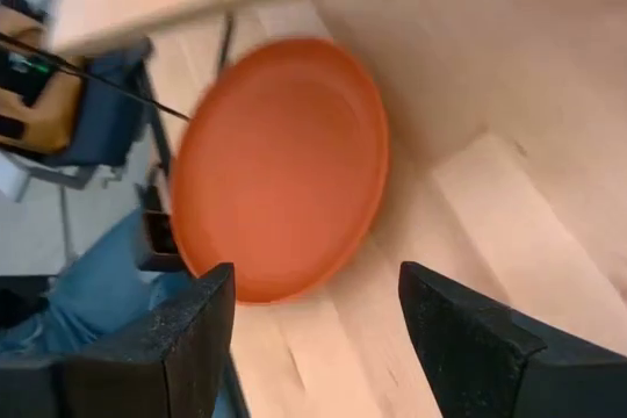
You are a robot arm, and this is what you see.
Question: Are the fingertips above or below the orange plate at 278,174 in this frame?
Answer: Below.

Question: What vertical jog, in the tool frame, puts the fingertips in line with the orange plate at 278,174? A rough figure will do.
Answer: Down by 0.02 m.

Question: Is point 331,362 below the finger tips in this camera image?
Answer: Yes.

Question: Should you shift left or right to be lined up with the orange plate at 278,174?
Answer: Left.

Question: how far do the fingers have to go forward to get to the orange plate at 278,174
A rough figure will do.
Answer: 0.19 m.

